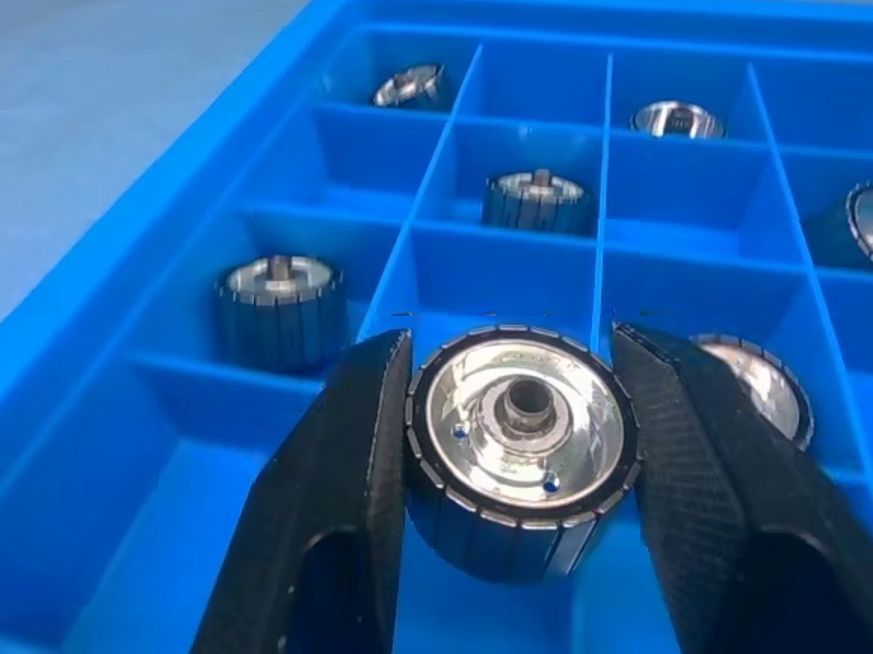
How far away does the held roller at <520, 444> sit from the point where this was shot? approximately 0.09 m
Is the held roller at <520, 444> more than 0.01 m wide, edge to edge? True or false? true
